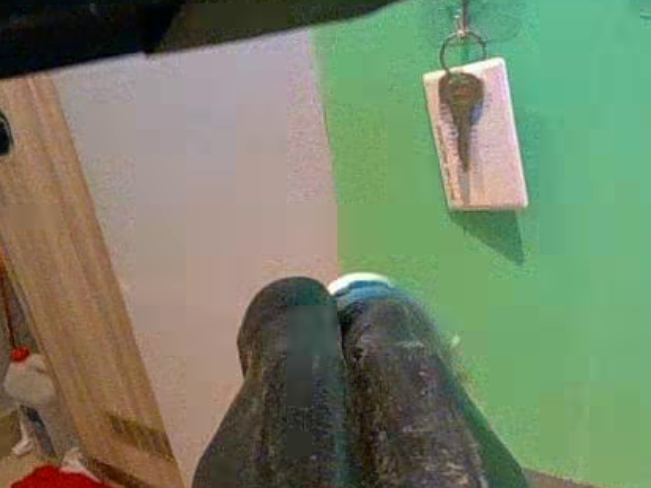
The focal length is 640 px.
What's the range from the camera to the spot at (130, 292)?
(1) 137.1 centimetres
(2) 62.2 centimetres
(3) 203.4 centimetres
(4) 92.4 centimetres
2
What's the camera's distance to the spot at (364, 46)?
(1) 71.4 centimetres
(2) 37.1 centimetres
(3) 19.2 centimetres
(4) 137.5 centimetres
2
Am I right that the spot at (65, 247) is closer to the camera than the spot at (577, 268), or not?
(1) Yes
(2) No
2
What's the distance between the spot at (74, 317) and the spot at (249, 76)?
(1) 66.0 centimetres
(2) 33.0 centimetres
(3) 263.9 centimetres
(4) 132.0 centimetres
1
